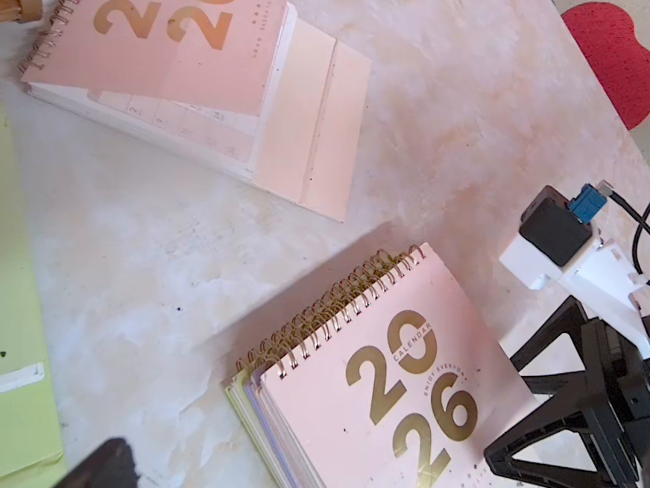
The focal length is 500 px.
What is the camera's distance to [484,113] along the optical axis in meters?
0.48

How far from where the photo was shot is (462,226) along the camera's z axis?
16.77 inches

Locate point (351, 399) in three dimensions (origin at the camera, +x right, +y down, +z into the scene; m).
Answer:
(0.017, 0.079, 0.291)

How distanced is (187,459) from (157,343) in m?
0.06

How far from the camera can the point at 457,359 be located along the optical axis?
1.059ft

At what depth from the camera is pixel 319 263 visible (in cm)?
35.6

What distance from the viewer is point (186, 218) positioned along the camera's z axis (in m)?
0.33

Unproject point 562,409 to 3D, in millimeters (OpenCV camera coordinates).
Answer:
(128, 82, 268)

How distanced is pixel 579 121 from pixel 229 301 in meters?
0.46

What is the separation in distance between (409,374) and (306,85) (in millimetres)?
218

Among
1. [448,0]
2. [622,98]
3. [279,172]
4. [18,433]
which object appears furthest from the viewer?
[622,98]

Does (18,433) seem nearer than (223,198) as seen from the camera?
Yes

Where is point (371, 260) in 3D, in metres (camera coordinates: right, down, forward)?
(0.036, 0.010, 0.369)

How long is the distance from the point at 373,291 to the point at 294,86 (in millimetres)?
166

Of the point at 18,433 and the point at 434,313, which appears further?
the point at 434,313

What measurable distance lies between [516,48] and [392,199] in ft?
0.93

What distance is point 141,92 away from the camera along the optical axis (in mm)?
288

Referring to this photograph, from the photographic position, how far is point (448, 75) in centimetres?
47.2

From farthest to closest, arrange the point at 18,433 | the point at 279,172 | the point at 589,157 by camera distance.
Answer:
the point at 589,157, the point at 279,172, the point at 18,433

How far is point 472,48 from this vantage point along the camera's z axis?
1.642 feet

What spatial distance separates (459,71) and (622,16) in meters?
0.33

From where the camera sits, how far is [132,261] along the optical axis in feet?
1.00

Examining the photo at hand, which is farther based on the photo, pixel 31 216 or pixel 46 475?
pixel 31 216
